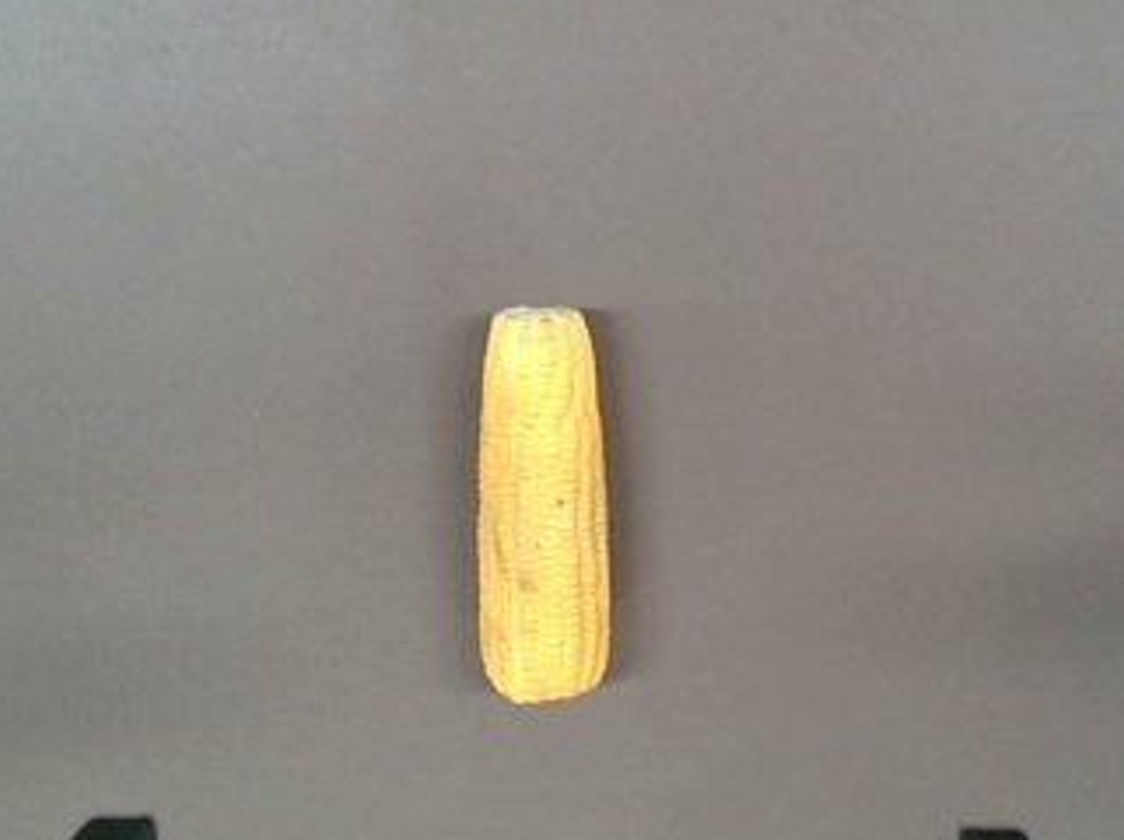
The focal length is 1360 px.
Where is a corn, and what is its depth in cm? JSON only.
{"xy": [547, 551], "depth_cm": 51.2}
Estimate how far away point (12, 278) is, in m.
0.538
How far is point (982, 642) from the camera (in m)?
0.562
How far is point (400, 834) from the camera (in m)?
0.578
